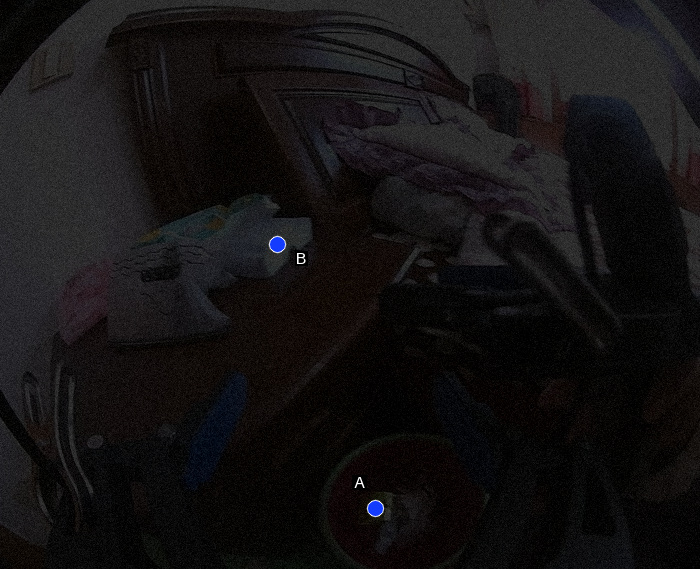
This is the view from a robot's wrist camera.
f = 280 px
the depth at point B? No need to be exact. About 31 centimeters.
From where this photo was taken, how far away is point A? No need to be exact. About 31 centimeters.
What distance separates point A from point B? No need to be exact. About 40 centimeters.
